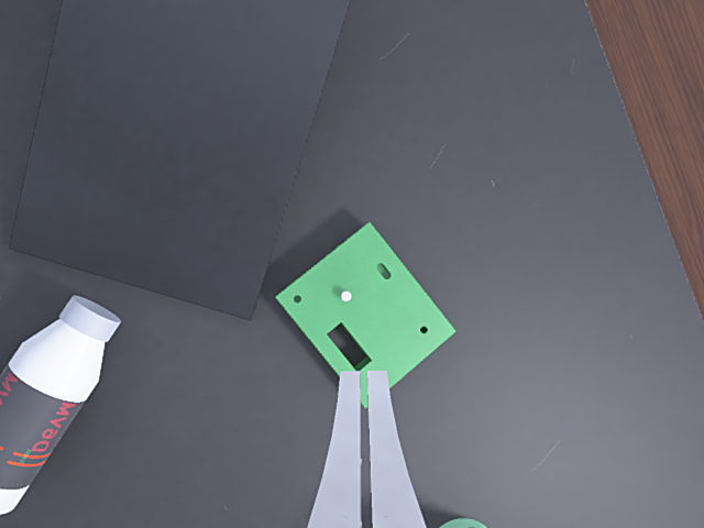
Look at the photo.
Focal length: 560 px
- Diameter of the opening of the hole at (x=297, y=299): 0.005 m
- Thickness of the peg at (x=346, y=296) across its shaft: 0.006 m
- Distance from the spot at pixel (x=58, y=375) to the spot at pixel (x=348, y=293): 0.166 m
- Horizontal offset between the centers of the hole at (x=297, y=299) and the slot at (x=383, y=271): 0.057 m
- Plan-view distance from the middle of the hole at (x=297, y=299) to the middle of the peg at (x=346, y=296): 0.030 m
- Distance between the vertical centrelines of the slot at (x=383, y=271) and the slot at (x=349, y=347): 0.052 m
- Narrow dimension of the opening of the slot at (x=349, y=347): 0.012 m
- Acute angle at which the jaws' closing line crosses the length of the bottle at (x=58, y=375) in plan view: 57 deg
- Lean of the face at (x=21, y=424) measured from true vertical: 75 deg
